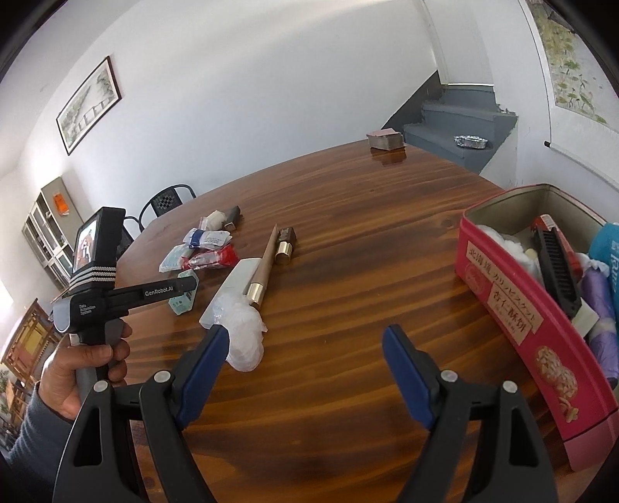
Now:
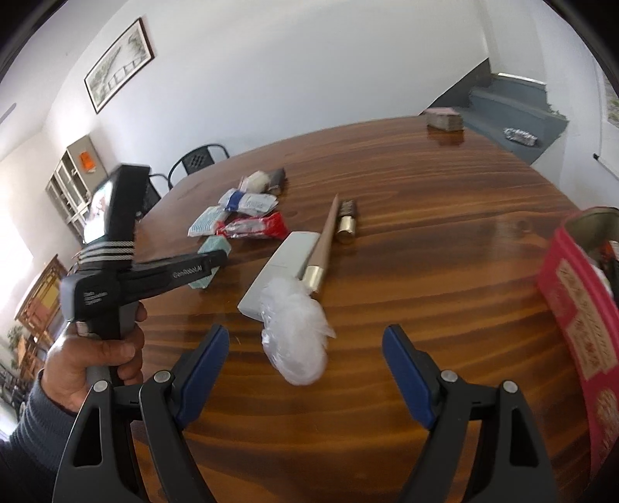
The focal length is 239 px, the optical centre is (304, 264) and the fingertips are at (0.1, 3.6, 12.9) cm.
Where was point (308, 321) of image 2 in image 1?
[246, 322]
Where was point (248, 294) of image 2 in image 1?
[206, 311]
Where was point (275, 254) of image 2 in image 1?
[227, 279]
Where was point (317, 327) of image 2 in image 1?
[253, 326]
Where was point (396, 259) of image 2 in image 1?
[324, 270]
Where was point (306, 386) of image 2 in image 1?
[252, 374]
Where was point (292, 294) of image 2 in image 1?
[235, 304]
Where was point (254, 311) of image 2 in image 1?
[210, 321]
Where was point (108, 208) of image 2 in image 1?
[94, 241]
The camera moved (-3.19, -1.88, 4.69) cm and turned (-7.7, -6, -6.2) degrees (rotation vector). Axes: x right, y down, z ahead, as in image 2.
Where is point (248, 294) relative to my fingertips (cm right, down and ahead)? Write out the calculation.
Match in image 1: (206, 311)
Lens distortion: too large to triangulate
Depth by eye ≈ 19.7 cm
Right of the camera ≈ -4.8 cm
Down from the camera ≈ 2.5 cm
From the fingertips = (right, down, depth) - fingertips = (-4.8, 2.5, 19.7) - (0.1, 3.6, 12.9) = (-4.9, -1.1, 6.8) cm
If I closed now, would that point be between the fingertips? no
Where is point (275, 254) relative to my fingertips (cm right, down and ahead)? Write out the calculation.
Match in image 1: (227, 279)
Lens distortion: too large to triangulate
Depth by eye ≈ 22.7 cm
Right of the camera = (x - centre x) × depth / focal length = (275 - 304) × 22.7 / 239 = -2.8 cm
Down from the camera = (y - centre y) × depth / focal length = (254 - 264) × 22.7 / 239 = -0.9 cm
From the fingertips = (right, down, depth) - fingertips = (-2.8, -0.9, 22.7) - (0.1, 3.6, 12.9) = (-2.9, -4.5, 9.8) cm
If I closed now, would that point be between the fingertips? no
